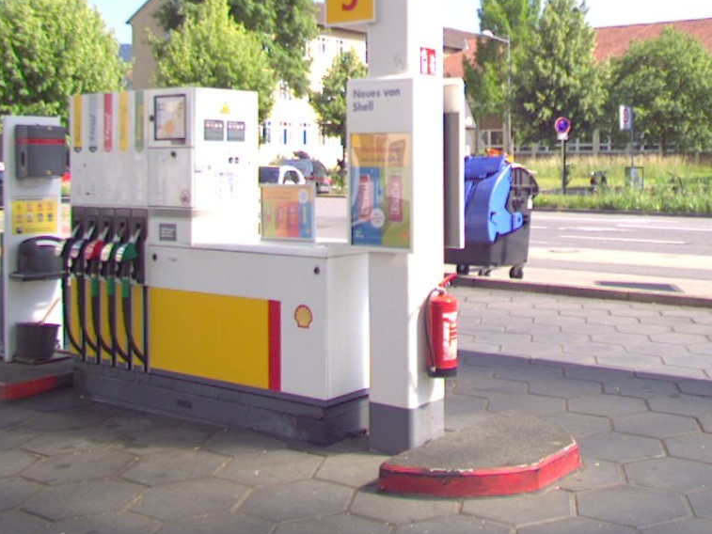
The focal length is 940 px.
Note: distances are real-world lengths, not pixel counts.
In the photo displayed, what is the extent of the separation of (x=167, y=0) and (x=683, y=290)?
59117 millimetres

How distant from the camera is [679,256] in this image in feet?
53.4

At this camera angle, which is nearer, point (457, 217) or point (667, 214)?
point (457, 217)

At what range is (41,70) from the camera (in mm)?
31371

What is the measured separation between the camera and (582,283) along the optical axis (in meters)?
11.6

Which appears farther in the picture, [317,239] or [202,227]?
[202,227]

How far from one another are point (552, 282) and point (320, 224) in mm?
5642

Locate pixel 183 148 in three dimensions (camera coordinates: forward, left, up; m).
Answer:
(5.61, 0.99, 0.68)

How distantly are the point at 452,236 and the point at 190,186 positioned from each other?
5.44ft

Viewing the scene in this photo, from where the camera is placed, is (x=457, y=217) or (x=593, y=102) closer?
(x=457, y=217)

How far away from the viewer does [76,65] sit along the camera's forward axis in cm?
3244

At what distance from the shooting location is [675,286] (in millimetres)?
11251

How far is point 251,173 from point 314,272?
1.19 meters

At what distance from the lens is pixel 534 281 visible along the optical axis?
34.0 feet

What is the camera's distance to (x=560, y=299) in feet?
33.4

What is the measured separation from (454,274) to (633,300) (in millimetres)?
5518

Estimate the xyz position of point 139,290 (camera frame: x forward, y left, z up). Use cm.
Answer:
(595, 129, -12)

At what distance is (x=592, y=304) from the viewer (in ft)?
31.6

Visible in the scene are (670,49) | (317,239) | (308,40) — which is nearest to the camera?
(317,239)

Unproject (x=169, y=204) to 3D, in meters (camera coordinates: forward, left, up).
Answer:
(5.74, 1.09, 0.37)

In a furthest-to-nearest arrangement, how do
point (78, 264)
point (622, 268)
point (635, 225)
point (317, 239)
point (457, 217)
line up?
point (635, 225)
point (622, 268)
point (78, 264)
point (317, 239)
point (457, 217)

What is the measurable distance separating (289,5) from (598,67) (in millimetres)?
35299

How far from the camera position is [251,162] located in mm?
5929
